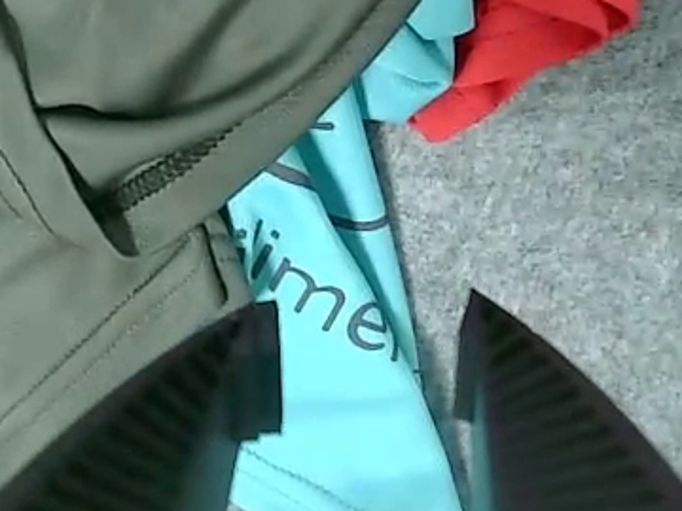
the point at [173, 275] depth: 20.4 cm
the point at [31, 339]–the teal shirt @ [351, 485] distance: 9.2 cm
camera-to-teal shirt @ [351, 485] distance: 23.6 cm
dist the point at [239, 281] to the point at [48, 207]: 4.8 cm
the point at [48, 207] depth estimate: 18.5 cm
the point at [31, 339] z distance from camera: 21.9 cm
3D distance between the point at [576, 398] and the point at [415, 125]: 10.8 cm
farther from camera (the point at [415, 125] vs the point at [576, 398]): the point at [415, 125]
